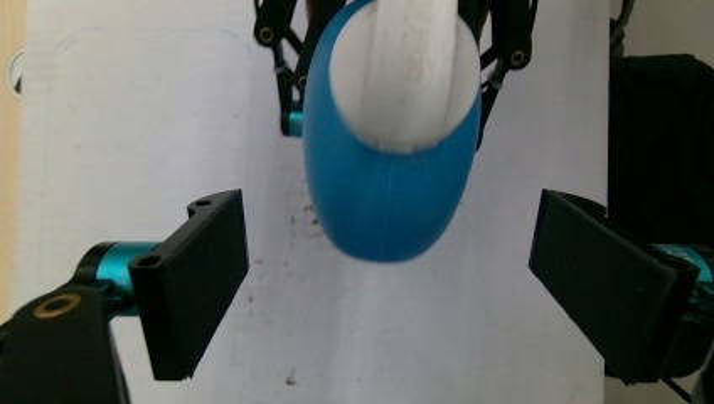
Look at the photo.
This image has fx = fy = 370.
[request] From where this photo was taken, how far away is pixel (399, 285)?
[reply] 303 mm.
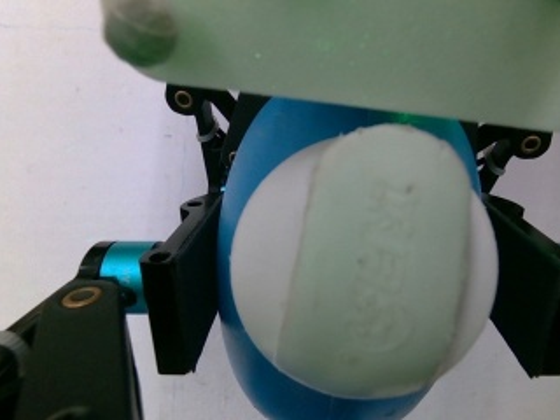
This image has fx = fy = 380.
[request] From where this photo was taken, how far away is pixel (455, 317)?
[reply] 63 mm.
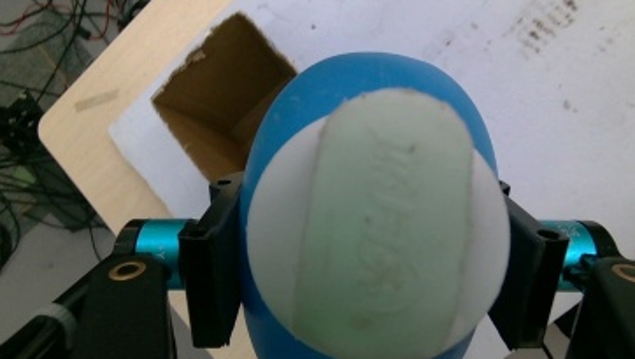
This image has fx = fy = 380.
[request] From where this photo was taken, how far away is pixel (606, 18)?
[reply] 384 mm.
